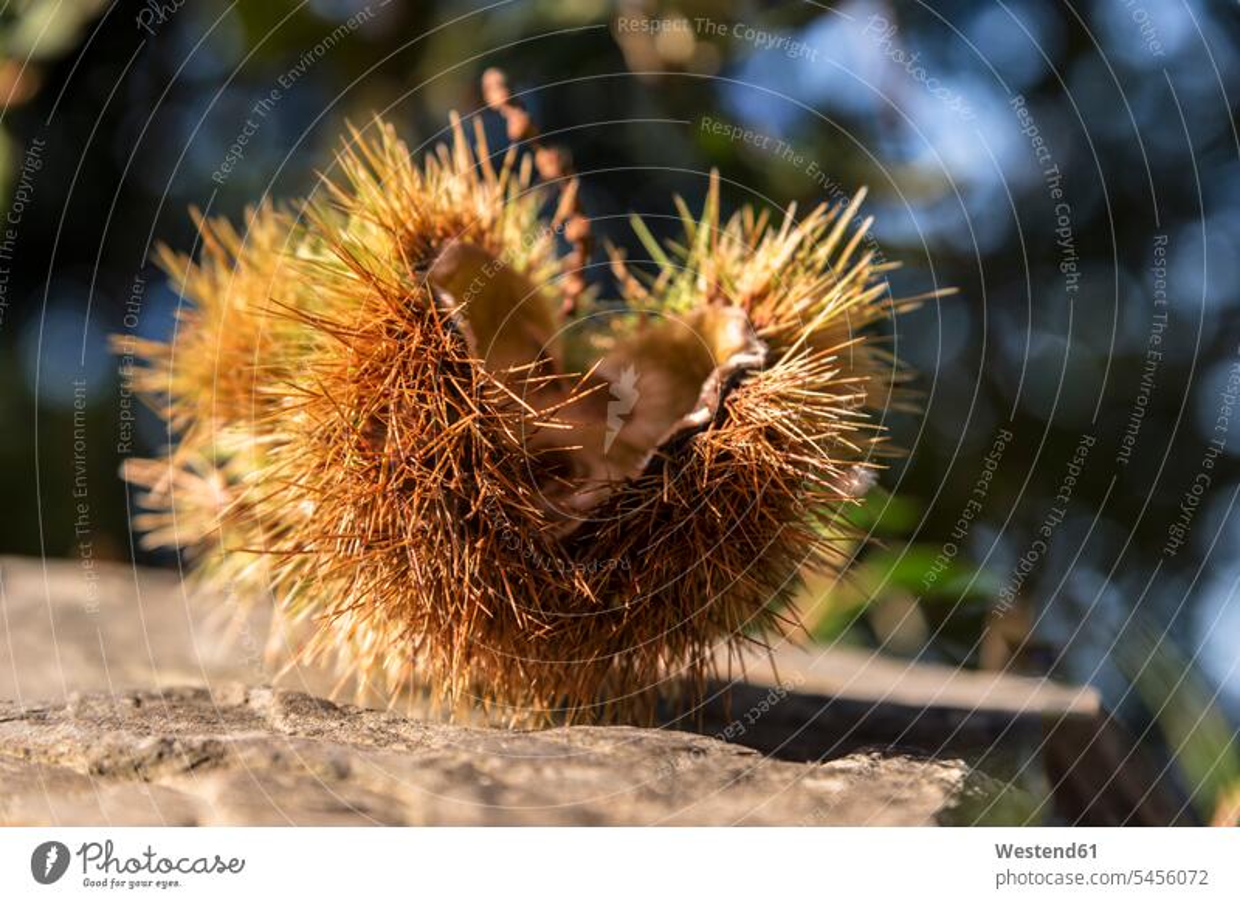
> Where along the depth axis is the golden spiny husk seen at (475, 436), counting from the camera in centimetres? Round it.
~19 centimeters
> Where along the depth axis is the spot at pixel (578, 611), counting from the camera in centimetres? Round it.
~20 centimeters
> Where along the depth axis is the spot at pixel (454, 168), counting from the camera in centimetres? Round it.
~22 centimeters
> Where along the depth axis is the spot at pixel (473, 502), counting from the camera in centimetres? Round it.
~19 centimeters
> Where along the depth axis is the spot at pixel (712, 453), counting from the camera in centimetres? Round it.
~20 centimeters
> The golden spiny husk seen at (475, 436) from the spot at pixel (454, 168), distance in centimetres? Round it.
~4 centimeters
